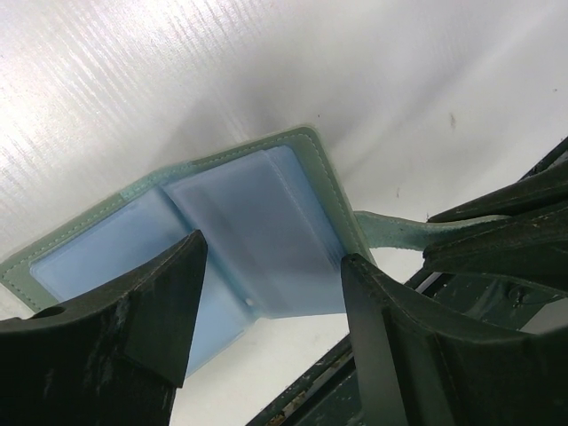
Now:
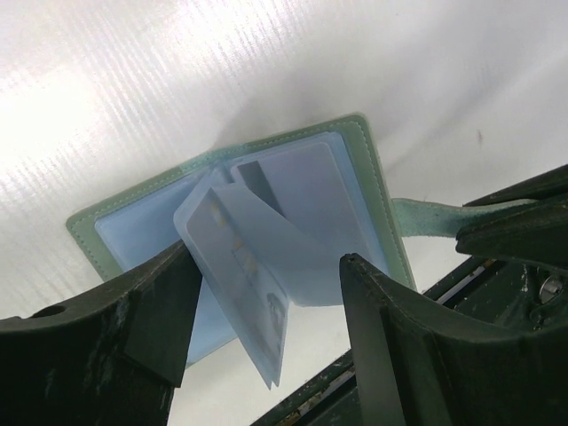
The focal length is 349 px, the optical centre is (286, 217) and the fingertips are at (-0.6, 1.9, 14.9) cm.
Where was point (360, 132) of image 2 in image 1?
[311, 145]
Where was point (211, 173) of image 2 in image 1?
[156, 197]
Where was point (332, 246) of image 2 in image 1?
[296, 261]
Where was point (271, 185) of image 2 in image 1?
[220, 208]
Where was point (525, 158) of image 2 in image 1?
[502, 138]
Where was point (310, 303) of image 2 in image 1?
[279, 314]
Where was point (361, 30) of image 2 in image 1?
[315, 12]
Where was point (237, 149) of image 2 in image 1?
[182, 168]
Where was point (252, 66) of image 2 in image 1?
[194, 63]
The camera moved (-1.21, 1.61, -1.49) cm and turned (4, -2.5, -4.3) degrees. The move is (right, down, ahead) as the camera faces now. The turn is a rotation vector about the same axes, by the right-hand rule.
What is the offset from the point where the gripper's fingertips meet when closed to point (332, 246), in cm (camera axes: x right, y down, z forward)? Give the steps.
Same point in image 1: (296, 261)
Lens distortion: small
Corrected for the turn = (296, 261) rotated by (-4, 2.5, 4.3) degrees = (307, 287)
Shift in y = 287 - 246 = 41 px
Pixels from centre = 287 - 217 = 70 px
Depth = (focal length * move down - pixels from centre * move ahead) / shift = (349 * 1.61 - 70 * (-1.49)) / 41 = (561.89 - (-104.3)) / 41 = 666.19 / 41 = 16.2 cm
Right of the camera = (x - centre x) * depth / focal length = (332 - 286) * 16.2 / 349 = 2.1 cm
Down from the camera = (y - centre y) * depth / focal length = (246 - 217) * 16.2 / 349 = 1.3 cm
Offset = (right, down, depth) - fingertips = (2.1, 1.3, 16.2) - (-0.6, 1.9, 14.9) = (2.7, -0.6, 1.3) cm
Would the fingertips close on that exact spot? maybe
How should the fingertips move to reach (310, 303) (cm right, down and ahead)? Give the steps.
Same point in image 1: (279, 314)
Lens distortion: small
Corrected for the turn = (279, 314) rotated by (-4, 2.5, 4.3) degrees = (286, 341)
Shift in y = 341 - 303 = 38 px
Pixels from centre = 341 - 217 = 124 px
Depth = (focal length * move down - pixels from centre * move ahead) / shift = (349 * 1.61 - 124 * (-1.49)) / 38 = (561.89 - (-184.76)) / 38 = 746.65 / 38 = 19.6 cm
Right of the camera = (x - centre x) * depth / focal length = (310 - 286) * 19.6 / 349 = 1.3 cm
Down from the camera = (y - centre y) * depth / focal length = (303 - 217) * 19.6 / 349 = 4.8 cm
Offset = (right, down, depth) - fingertips = (1.3, 4.8, 19.6) - (-0.6, 1.9, 14.9) = (1.9, 2.9, 4.7) cm
Would the fingertips close on that exact spot? no
